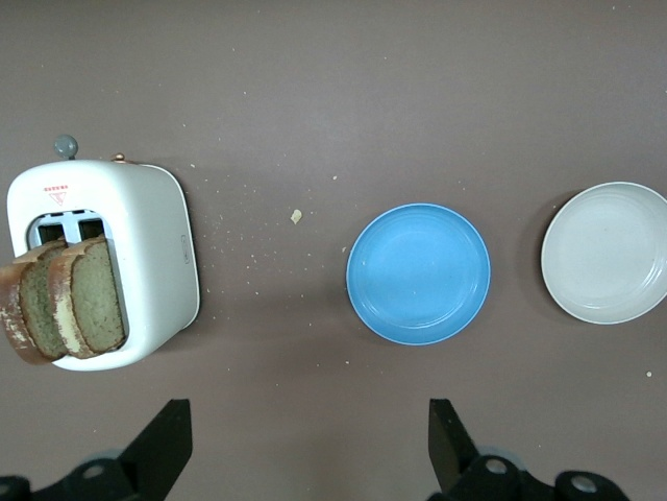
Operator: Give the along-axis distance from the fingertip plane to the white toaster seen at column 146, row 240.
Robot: I'd say 27.2 centimeters.
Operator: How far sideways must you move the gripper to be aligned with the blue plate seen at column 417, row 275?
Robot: 12.3 centimeters to the right.
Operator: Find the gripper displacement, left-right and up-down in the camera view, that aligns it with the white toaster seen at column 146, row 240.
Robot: Needs 19.4 centimeters to the left and 5.4 centimeters up to point at the white toaster seen at column 146, row 240.
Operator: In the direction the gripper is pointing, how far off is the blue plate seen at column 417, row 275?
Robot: About 40.9 centimeters along the axis.
